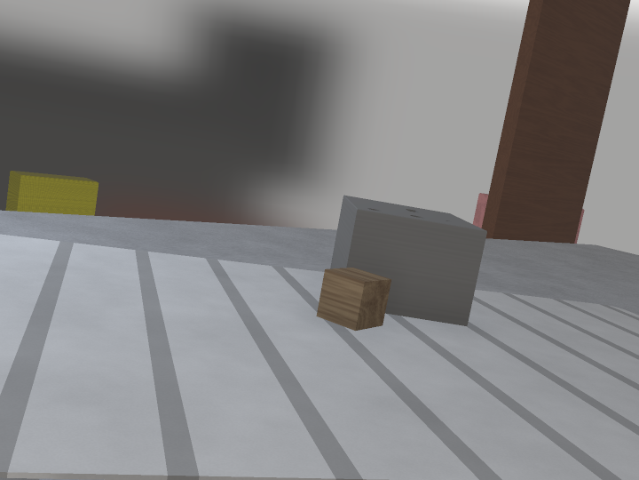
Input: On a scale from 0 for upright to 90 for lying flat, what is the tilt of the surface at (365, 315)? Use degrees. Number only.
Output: 0
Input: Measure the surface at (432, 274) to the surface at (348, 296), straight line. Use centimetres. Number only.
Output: 8
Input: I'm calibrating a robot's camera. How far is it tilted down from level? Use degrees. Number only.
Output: 8
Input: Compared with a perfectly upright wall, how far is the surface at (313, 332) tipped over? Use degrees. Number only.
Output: 90
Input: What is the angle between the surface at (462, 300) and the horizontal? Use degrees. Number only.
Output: 90
